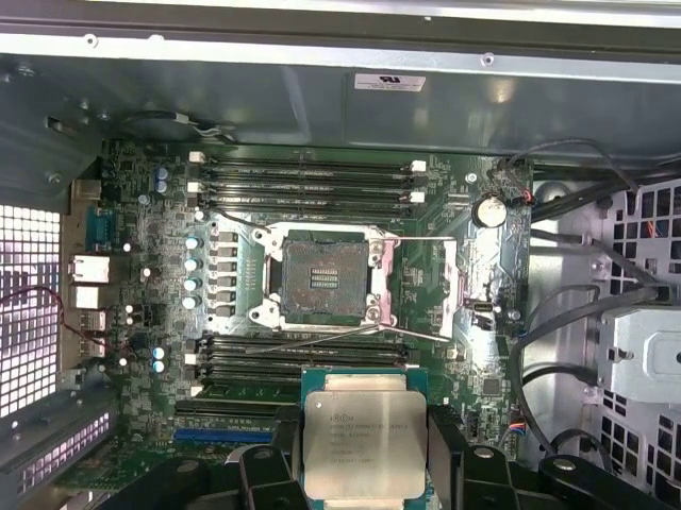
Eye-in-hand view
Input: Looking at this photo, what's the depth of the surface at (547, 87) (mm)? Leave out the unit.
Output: 174
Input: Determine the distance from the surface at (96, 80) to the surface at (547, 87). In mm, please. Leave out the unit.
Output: 200
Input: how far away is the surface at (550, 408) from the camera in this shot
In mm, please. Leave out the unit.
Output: 313
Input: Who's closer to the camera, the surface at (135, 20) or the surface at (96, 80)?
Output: surface at (135, 20)
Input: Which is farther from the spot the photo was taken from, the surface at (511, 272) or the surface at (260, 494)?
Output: surface at (511, 272)
